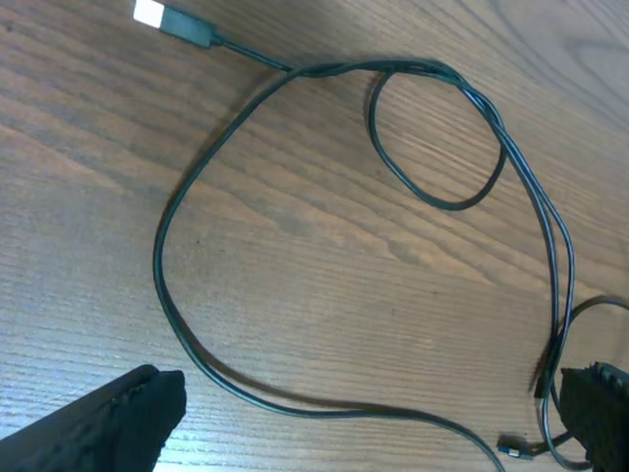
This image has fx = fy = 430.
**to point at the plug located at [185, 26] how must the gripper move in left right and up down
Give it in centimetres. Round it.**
11 left / 7 up

